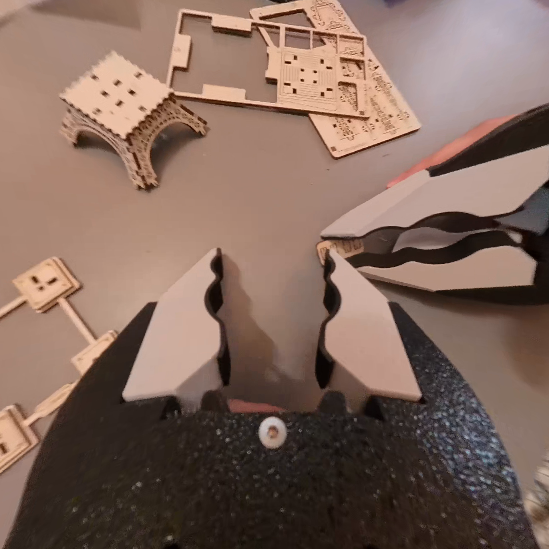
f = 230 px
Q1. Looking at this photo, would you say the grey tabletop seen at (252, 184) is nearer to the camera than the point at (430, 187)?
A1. No.

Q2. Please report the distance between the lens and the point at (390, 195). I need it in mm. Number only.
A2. 122

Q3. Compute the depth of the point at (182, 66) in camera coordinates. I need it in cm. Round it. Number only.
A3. 18

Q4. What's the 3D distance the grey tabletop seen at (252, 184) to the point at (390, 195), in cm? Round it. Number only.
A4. 10

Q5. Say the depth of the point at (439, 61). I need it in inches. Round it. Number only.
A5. 9

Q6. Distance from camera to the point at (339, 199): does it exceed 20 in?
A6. No.

